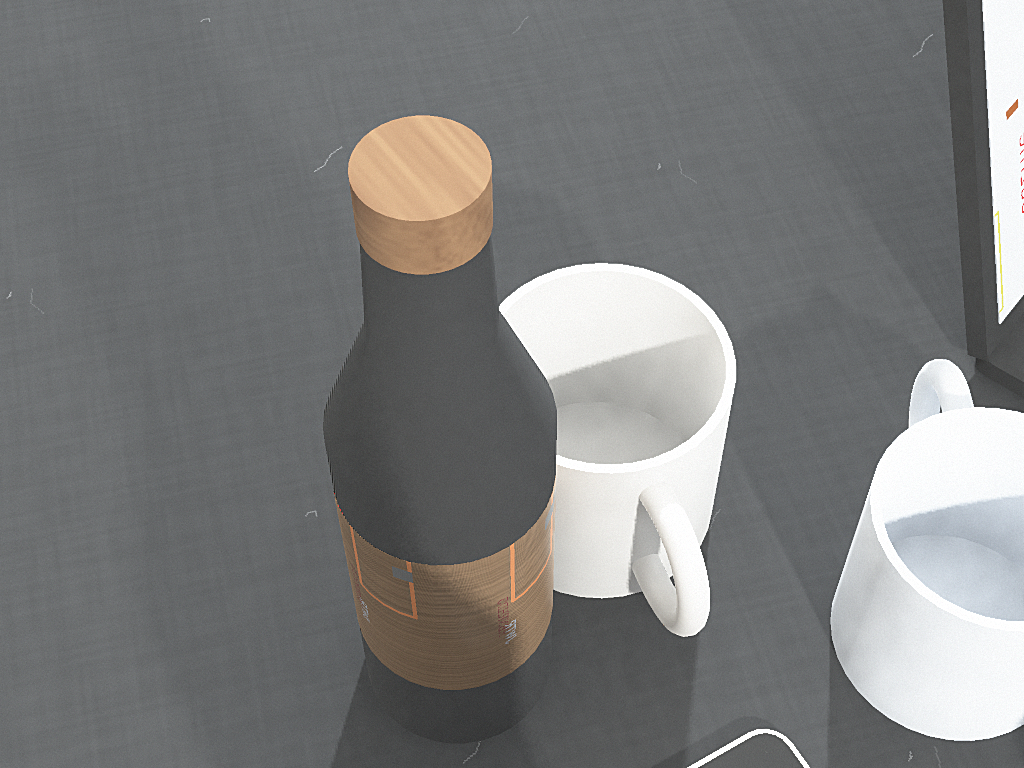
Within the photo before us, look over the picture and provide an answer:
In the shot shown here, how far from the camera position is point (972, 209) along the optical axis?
52.9 centimetres

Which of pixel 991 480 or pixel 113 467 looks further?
pixel 113 467

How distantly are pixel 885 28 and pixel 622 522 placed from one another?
12.16 inches

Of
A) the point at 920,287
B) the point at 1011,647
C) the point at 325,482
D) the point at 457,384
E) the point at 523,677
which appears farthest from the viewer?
the point at 920,287

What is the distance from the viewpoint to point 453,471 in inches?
15.02

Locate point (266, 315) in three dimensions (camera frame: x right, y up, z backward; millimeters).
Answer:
(-93, 26, -602)

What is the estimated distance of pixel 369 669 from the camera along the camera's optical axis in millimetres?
499

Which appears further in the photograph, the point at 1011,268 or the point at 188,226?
the point at 188,226

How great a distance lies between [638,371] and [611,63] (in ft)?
0.605

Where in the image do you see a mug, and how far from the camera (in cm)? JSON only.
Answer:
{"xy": [631, 406], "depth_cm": 57.1}

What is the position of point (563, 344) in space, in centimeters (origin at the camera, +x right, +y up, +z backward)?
(1.8, 1.3, -54.2)

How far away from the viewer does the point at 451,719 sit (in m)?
0.487

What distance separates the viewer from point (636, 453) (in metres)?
0.560

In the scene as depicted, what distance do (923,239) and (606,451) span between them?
0.534 ft

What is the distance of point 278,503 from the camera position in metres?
0.554

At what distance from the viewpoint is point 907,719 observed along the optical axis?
49.9 centimetres

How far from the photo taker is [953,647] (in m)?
0.455

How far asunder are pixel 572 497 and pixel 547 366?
78 millimetres
